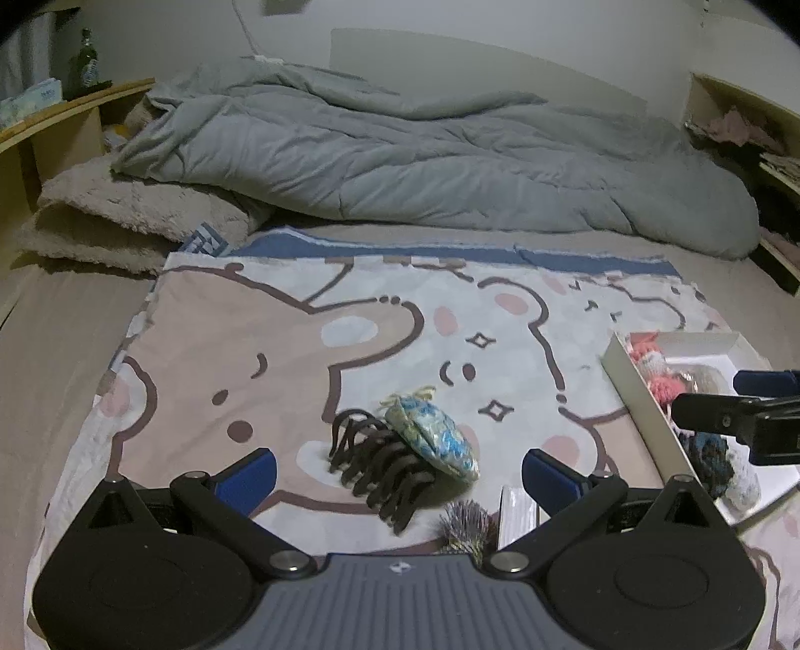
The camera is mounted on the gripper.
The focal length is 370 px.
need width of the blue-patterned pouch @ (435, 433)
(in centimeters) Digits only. 3.5
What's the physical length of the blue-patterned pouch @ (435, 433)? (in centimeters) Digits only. 8.1
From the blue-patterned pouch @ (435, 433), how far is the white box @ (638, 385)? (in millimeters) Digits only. 261
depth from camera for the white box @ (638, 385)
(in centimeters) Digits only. 35.3
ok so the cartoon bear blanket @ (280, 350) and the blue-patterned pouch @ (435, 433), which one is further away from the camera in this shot cartoon bear blanket
